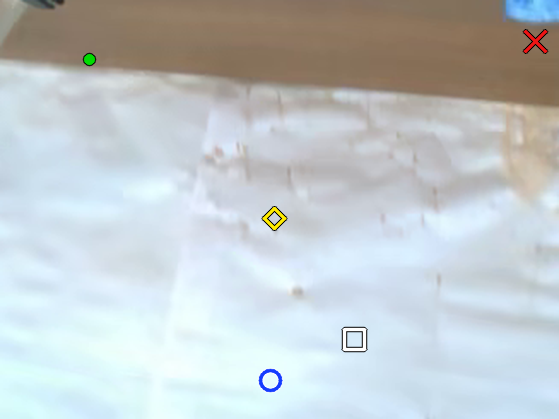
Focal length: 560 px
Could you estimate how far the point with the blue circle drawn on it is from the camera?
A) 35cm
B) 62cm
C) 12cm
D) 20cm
B
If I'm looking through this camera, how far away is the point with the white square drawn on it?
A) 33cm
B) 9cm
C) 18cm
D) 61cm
D
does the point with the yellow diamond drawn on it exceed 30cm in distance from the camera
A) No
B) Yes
B
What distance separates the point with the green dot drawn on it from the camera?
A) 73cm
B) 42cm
A
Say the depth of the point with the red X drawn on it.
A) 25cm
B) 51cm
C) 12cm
B
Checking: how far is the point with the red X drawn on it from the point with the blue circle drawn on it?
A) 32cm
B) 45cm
B
